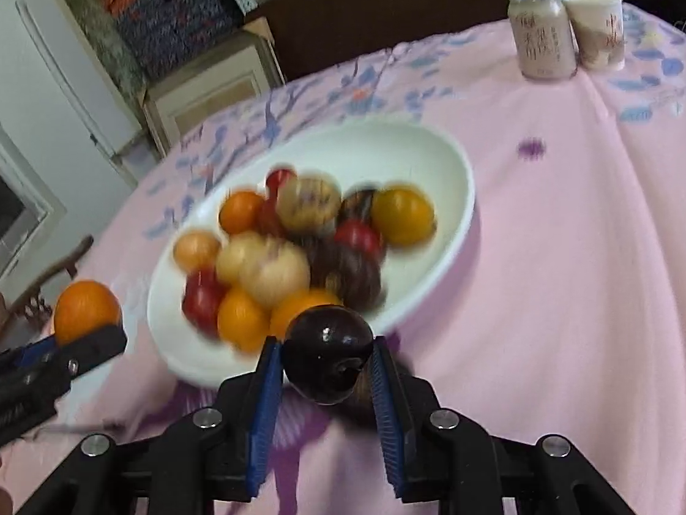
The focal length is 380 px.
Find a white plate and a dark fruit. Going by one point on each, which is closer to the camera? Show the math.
White plate: at (366, 150), depth ≈ 31.8 cm
Dark fruit: at (325, 349), depth ≈ 11.8 cm
Compare the depths: 11.8 < 31.8
Answer: dark fruit
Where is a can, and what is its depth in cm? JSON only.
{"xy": [536, 13], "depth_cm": 26.3}
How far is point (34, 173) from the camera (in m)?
1.015
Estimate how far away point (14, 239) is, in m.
1.006
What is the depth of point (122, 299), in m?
0.357
